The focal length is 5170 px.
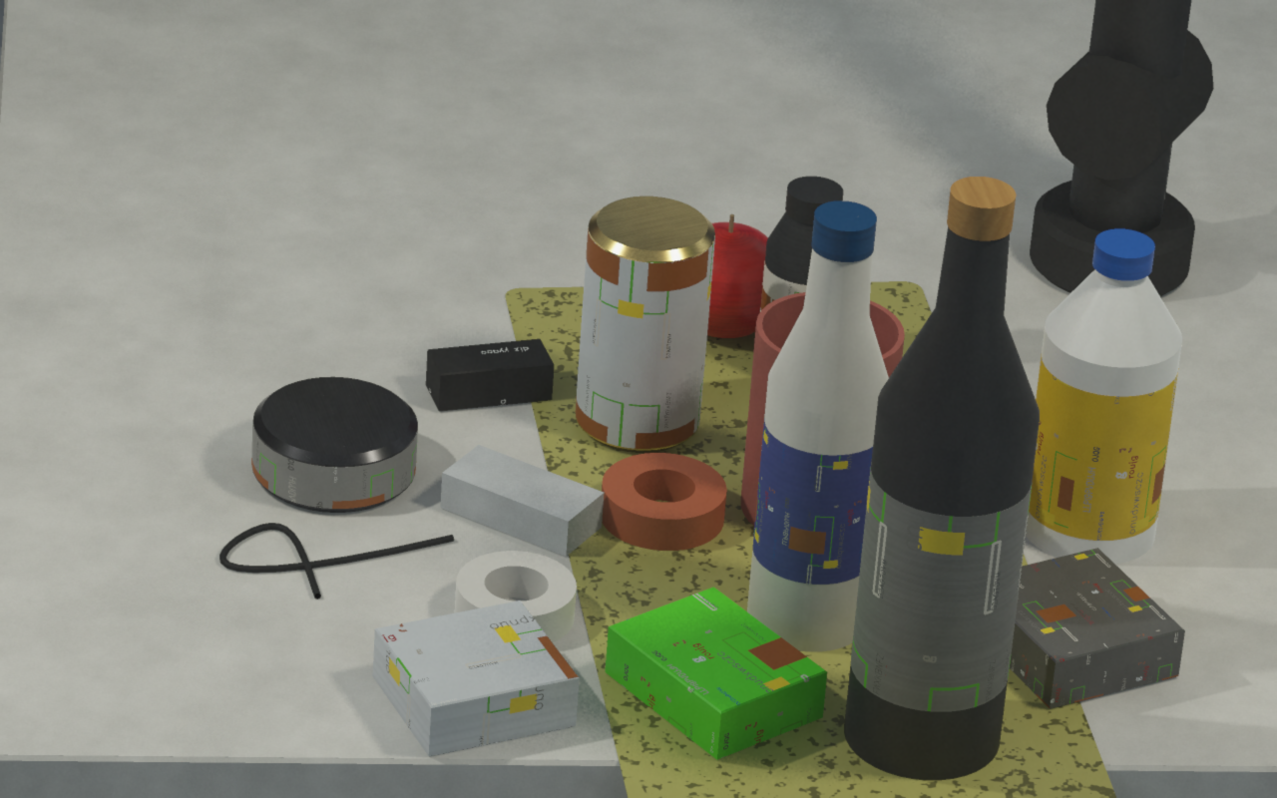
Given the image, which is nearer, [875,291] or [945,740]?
[945,740]

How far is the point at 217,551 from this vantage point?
2.607m

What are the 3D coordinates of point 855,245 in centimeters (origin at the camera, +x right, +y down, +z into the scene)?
(10.3, -7.3, 246.1)

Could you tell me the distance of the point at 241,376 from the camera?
2.754 meters

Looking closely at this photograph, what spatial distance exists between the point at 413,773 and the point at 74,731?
0.535 feet

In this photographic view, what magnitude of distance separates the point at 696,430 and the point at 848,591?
207 millimetres

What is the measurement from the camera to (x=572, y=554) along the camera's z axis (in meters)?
2.625

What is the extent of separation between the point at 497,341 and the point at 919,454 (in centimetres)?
46.9

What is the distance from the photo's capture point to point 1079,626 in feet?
8.350

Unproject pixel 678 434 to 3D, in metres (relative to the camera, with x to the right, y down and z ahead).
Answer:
(0.021, 0.019, 2.711)

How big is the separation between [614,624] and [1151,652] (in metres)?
0.267

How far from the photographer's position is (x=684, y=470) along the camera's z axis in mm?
2665

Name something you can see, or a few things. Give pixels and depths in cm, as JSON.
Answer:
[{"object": "box", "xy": [1088, 630], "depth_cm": 254.2}]

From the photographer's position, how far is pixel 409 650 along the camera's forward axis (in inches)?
97.98

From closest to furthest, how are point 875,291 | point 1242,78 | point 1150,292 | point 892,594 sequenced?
point 892,594, point 1150,292, point 875,291, point 1242,78

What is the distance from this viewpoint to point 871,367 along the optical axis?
8.187 feet

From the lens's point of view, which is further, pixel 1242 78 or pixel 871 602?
pixel 1242 78

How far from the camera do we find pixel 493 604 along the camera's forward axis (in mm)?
2547
